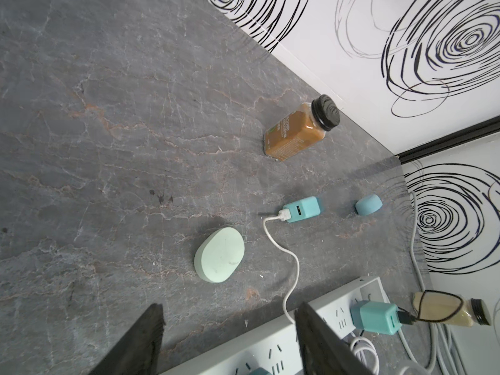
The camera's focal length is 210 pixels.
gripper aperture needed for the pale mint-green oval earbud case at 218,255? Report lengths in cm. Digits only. 6.0
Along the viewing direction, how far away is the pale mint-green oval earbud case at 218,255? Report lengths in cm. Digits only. 21.3
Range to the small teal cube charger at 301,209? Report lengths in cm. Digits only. 29.5
